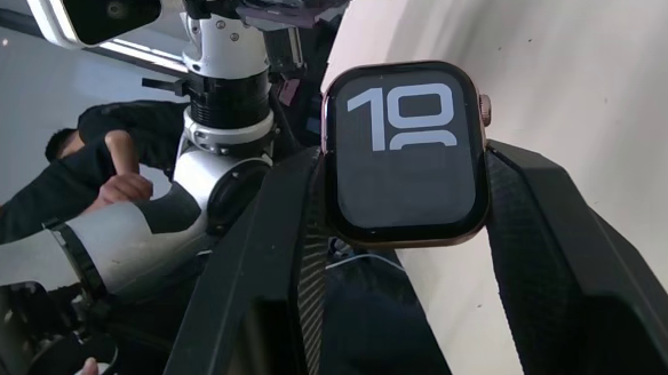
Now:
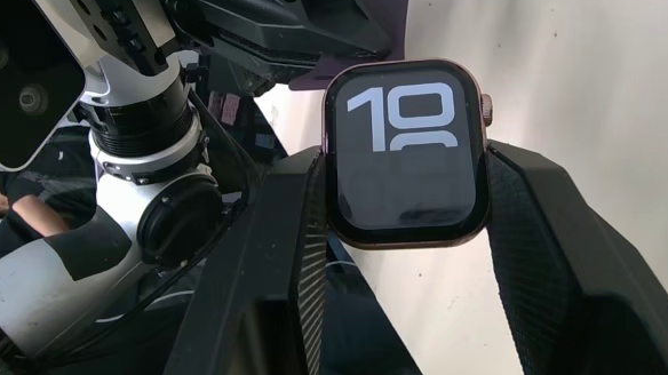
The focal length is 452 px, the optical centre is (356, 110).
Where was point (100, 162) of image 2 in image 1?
[190, 133]
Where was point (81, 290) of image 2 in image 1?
[156, 244]
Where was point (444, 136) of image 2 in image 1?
moved
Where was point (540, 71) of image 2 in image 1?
[648, 127]
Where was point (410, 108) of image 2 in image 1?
moved
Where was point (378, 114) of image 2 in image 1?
moved
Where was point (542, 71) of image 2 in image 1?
[650, 127]
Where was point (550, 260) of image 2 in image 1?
on the gripper
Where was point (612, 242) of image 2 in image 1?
on the gripper
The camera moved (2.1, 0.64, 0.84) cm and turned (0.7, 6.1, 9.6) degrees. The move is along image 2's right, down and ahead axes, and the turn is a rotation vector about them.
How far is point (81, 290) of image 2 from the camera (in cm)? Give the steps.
Match in image 1: (156, 244)
Lens distortion: small
Corrected for the turn = (156, 244) rotated by (-0.7, -6.1, -9.6) degrees = (122, 295)
Shift in x = 122 - 81 = 41 px
Pixels from centre = 122 - 356 = -234 px
Depth = (focal length · move right - pixels from centre · move ahead) / shift = (452 · 2.1 - (-234) · 0.84) / 41 = (949.2 - (-196.56)) / 41 = 1145.76 / 41 = 27.9 cm
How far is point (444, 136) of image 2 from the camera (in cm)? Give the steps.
Match in image 1: it moved, so can't triangulate
Depth by eye ≈ 9.3 cm
